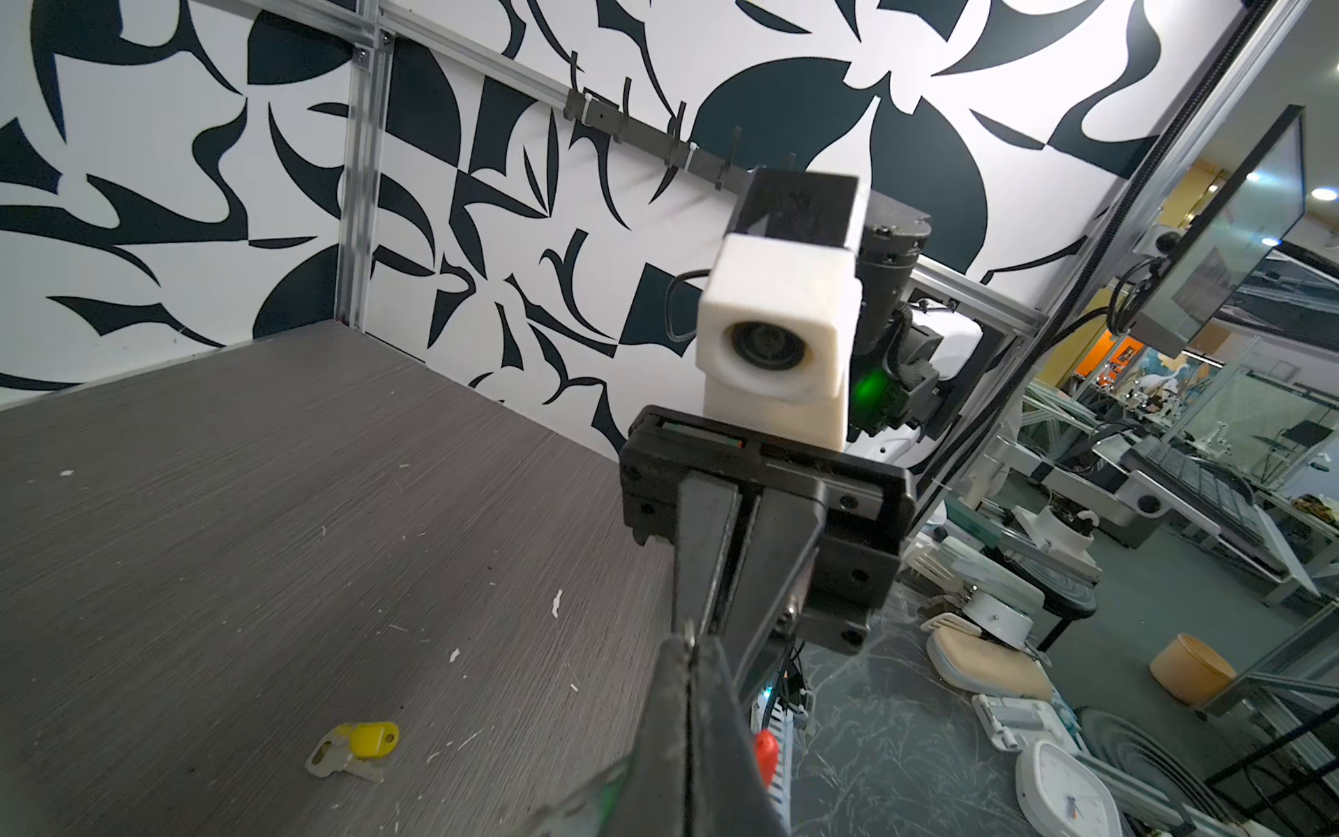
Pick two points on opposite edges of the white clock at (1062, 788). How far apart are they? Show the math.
Real size ≈ 10.9 cm
Edges: (1017, 788), (1107, 788)
Size in pixels = 1107 - 1017 = 90 px
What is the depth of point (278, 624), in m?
0.396
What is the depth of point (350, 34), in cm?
63.7
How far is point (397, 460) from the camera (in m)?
0.595
